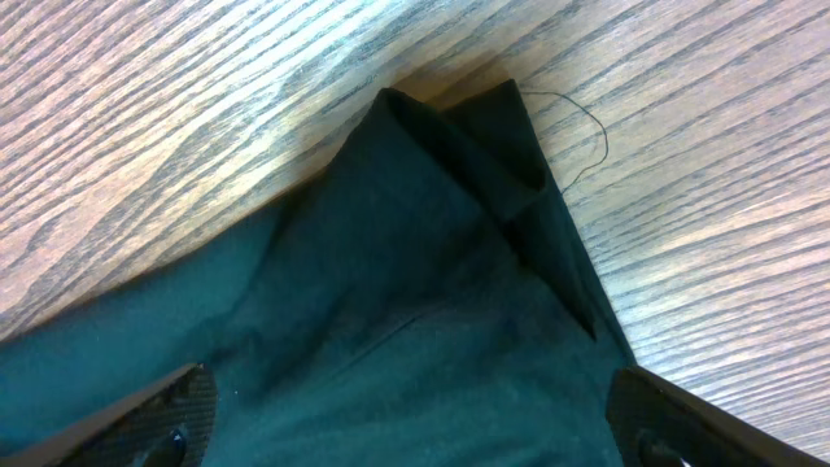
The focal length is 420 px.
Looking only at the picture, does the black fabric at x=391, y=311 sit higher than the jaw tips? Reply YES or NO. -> YES
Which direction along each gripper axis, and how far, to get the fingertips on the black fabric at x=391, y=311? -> 0.9 cm left / 2.9 cm down / 7.0 cm forward
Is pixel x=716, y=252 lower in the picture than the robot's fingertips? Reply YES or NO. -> NO
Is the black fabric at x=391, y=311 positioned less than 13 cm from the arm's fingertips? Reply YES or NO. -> YES
